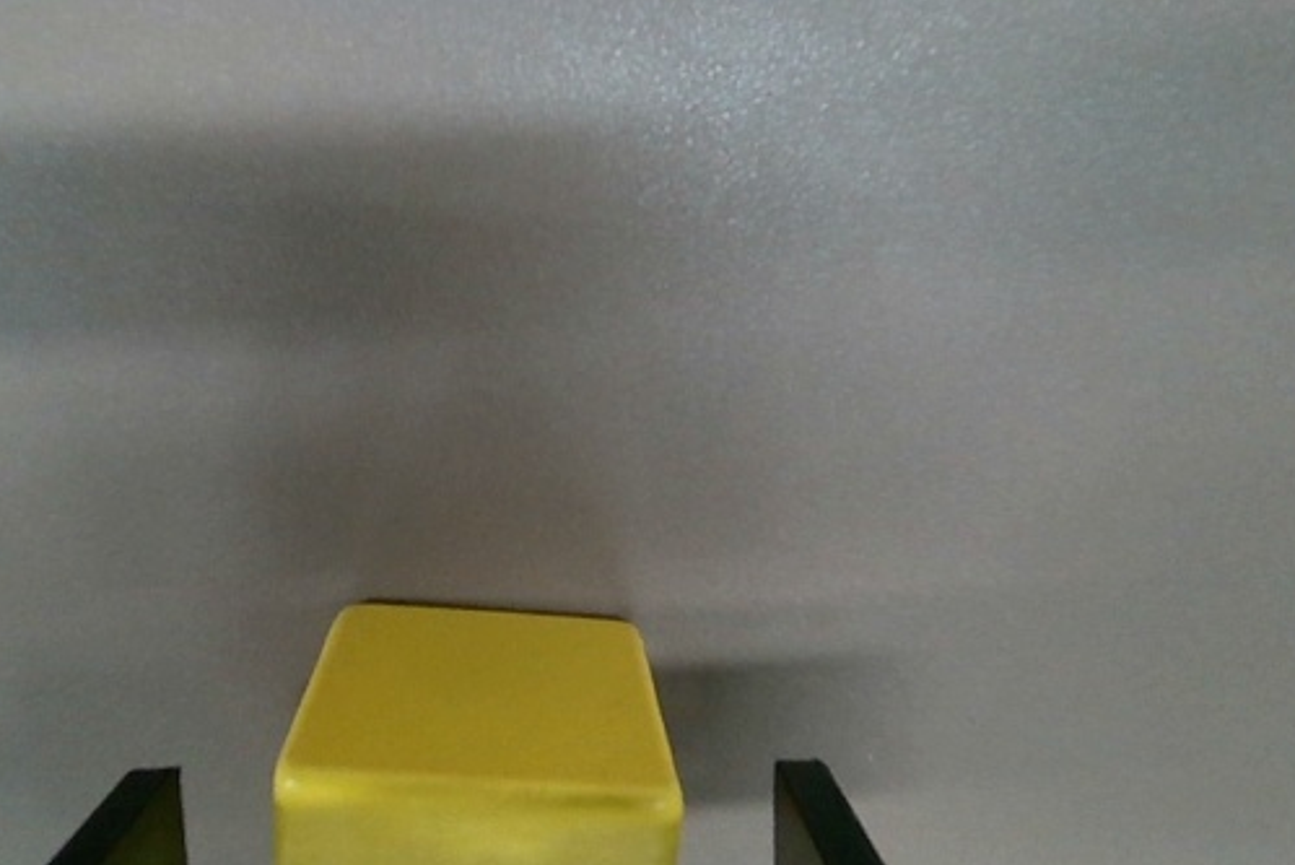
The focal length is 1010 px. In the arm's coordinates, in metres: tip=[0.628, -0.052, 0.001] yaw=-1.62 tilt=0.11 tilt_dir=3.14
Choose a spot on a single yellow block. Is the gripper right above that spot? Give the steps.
Single yellow block: at (476, 829)
Going straight down, the gripper lands at: (480, 782)
Error right in the image ≈ 0.002 m
Error up in the image ≈ 0.020 m, after correcting for the viewing angle (in raw pixels, the point is below the landing spot)
Image right, in the arm's axes = (cos(yaw), sin(yaw)) = (cos(-1.62), sin(-1.62)) = (-0.049, -0.999)
Image up, in the arm's axes = (-sin(yaw), cos(yaw)) = (0.999, -0.049)
Move = error right × image right + error up × image up = 0.002 × (-0.049, -0.999) + 0.020 × (0.999, -0.049) = (0.020, -0.003) m
New position = tip + move = (0.628, -0.052) + (0.020, -0.003) = (0.648, -0.055) m
Distance to move = √(0.020² + (-0.003)²) = 0.02022 m
Lined up (within 0.02 m)? 0.02022 ≥ 0.02, so no
